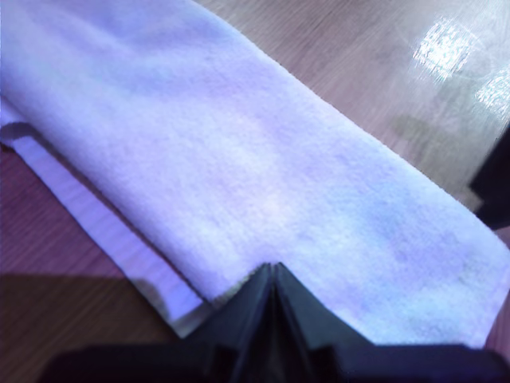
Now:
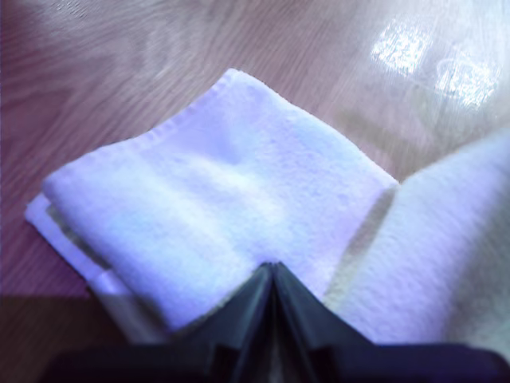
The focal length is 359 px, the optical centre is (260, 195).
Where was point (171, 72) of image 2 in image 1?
hidden
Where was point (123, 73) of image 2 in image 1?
hidden
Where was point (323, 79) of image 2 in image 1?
[336, 42]
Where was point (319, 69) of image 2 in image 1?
[335, 33]
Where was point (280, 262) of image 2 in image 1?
moved
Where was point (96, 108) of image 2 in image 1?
hidden
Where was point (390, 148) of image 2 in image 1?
[387, 108]
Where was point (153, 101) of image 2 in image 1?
hidden
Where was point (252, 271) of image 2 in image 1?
moved
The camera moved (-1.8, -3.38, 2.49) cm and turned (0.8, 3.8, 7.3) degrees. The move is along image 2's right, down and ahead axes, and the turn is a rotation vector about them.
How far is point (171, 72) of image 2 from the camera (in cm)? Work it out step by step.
Same point in image 1: hidden, so can't triangulate
Depth by eye ~ 20.0 cm
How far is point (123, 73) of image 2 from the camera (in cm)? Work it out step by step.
Same point in image 1: hidden, so can't triangulate
Depth by eye ~ 18.9 cm
